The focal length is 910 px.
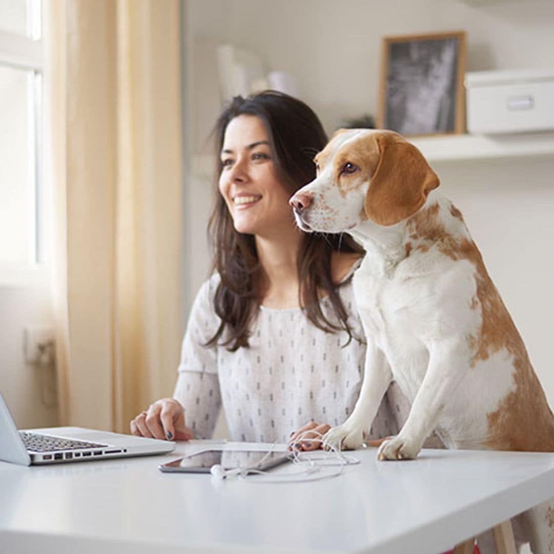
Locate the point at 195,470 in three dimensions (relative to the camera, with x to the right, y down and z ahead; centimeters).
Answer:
(-9, 22, 101)

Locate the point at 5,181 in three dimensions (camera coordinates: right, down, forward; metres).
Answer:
(-0.68, -0.24, 2.28)

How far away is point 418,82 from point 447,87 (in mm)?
80

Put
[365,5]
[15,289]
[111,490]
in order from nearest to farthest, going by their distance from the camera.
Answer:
[111,490] < [15,289] < [365,5]

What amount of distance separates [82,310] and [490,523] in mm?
1529

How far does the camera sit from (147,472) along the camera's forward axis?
41.0 inches

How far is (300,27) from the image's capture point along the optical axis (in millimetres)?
2781

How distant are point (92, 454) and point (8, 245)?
124 centimetres

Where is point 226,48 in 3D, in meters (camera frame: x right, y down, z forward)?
(-0.15, -0.67, 2.66)

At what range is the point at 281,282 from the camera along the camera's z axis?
5.93ft

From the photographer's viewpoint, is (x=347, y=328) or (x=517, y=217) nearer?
(x=347, y=328)

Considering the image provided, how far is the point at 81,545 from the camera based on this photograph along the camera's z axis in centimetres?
70

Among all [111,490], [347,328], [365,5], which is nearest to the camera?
[111,490]

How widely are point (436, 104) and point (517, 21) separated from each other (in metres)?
0.33

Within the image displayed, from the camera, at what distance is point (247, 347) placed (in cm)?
177

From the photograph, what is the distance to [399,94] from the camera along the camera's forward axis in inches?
99.2

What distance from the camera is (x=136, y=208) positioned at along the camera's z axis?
247cm

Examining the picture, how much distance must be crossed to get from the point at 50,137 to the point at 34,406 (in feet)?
2.16

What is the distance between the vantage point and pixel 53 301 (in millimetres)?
2252

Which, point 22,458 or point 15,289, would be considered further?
point 15,289

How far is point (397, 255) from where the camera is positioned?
1129 mm

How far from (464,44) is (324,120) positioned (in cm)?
46

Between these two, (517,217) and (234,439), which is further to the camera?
(517,217)
